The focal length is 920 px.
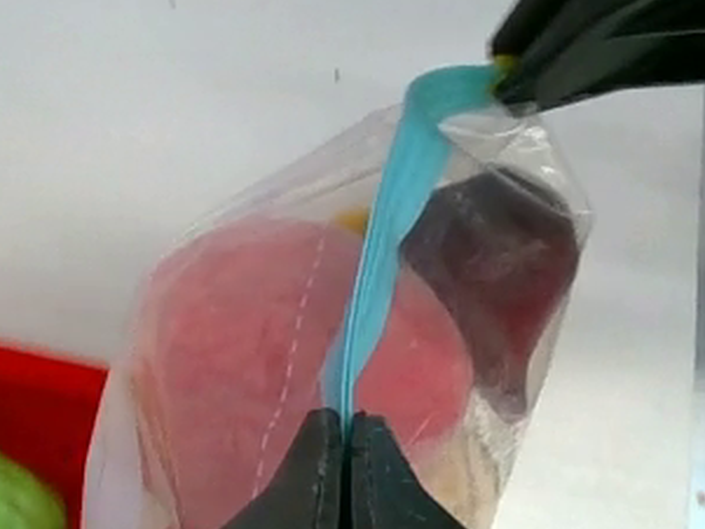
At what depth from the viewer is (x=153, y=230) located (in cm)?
44.1

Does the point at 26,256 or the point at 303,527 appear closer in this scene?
the point at 303,527

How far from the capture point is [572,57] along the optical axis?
21.0cm

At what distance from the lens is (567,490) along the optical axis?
397 mm

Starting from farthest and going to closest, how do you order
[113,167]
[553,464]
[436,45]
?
[436,45]
[113,167]
[553,464]

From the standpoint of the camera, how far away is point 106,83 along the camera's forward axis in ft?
1.57

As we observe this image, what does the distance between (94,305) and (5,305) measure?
4.0 centimetres

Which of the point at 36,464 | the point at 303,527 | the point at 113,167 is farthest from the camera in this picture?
the point at 113,167

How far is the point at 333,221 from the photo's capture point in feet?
0.61

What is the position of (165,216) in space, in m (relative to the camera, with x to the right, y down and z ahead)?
(-0.090, -0.023, 0.445)

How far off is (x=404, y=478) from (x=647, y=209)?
38.7 cm

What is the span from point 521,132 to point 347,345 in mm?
91

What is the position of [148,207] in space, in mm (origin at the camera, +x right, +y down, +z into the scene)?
(-99, -27, 447)

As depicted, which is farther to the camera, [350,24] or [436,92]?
[350,24]

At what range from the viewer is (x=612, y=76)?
218 millimetres

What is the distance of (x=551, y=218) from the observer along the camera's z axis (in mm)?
218

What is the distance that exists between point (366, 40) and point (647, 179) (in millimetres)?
167

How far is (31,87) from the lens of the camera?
0.47 m

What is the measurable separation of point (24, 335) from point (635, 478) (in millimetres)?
282

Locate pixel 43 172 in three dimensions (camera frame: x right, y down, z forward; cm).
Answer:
(-15.1, -4.5, 45.2)

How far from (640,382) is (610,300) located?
4.3cm

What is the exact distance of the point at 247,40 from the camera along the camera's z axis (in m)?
0.50

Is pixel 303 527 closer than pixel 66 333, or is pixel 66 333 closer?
pixel 303 527
